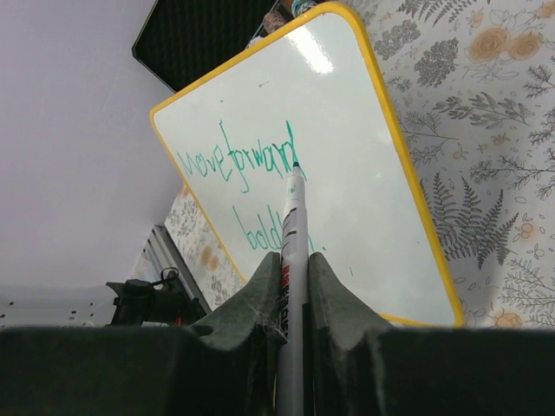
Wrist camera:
[request] Estimate the camera's range to the point at (165, 167). [millimetres] A rough figure will do. Format: JSON
[reply] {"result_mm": 954}
[request] From where the camera stands, is the point at (547, 266) or the point at (168, 226) closer? Format: JSON
[reply] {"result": "point at (547, 266)"}
[request] At what distance from the camera does the point at (288, 217) appear? [millimetres] A rough figure will do. Format: JSON
[reply] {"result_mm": 150}
